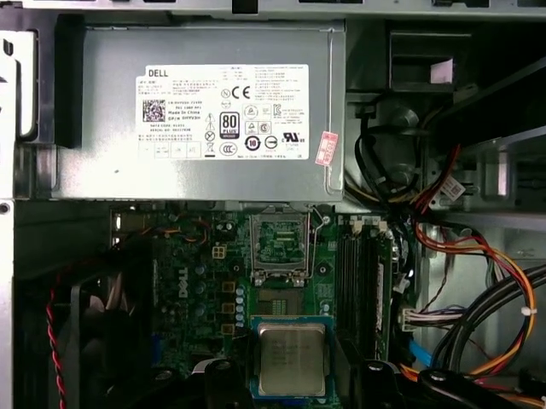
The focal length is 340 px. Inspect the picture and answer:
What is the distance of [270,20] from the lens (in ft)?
0.486

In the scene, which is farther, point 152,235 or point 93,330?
point 152,235

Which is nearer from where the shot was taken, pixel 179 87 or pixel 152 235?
pixel 179 87

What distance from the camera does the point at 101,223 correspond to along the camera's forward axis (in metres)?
0.238

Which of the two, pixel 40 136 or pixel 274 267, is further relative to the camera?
pixel 274 267

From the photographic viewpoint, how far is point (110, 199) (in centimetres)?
15.9

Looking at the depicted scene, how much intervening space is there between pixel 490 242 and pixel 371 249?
3.63 inches

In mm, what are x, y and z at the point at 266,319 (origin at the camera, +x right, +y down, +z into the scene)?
(-3, 51, 155)

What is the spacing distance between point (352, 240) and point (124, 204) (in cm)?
19.1

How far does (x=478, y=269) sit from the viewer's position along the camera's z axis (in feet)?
1.008

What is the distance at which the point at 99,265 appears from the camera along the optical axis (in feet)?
0.599

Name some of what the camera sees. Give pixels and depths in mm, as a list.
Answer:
- cpu [291,357]: 150 mm
- open socket [279,240]: 293 mm
- grey power supply [196,111]: 151 mm

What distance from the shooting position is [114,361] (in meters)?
0.189

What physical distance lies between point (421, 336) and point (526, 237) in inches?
4.83

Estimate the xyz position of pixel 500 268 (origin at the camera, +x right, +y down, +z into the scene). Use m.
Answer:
(0.182, 0.048, 0.268)

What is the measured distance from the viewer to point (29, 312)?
0.482 feet

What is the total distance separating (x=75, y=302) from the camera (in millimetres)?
151

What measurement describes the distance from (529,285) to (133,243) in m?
0.266
